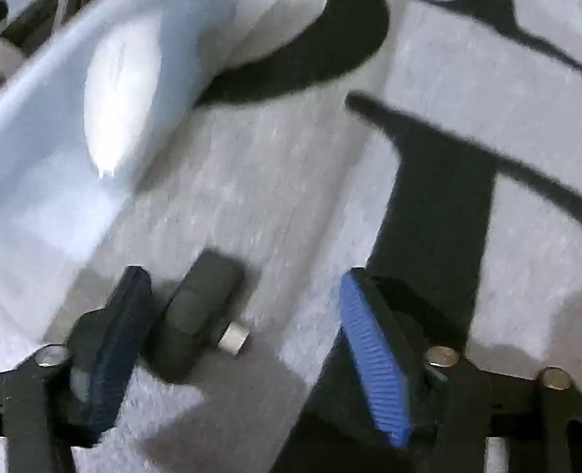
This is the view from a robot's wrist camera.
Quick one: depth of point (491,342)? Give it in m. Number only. 0.121
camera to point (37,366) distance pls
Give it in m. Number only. 0.068
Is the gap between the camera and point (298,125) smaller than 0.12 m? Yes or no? no
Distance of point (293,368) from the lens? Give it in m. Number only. 0.116
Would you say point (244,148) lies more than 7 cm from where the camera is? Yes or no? yes
